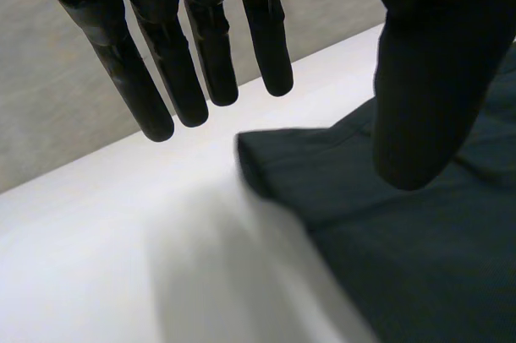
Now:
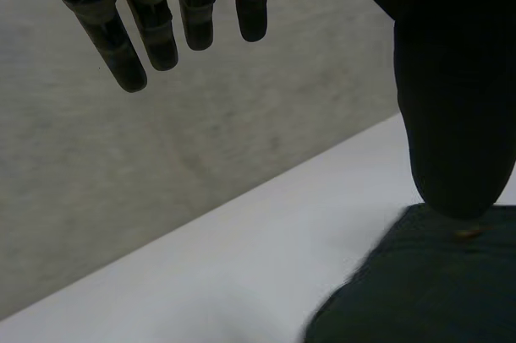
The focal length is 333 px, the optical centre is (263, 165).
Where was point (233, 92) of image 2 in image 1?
out of view
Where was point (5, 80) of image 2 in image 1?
out of view
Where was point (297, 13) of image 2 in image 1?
out of view
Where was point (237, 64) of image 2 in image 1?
out of view
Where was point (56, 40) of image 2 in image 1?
out of view
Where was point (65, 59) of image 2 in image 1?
out of view
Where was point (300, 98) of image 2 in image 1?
out of view
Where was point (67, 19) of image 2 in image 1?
out of view
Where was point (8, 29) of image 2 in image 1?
out of view
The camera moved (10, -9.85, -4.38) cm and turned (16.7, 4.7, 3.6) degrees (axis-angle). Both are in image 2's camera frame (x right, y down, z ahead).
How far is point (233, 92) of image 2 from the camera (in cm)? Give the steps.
Same point in image 1: out of view, so can't triangulate
Estimated depth ≈ 67.5 cm
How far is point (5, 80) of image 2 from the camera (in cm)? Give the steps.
Same point in image 1: out of view, so can't triangulate
Estimated depth ≈ 50.1 cm
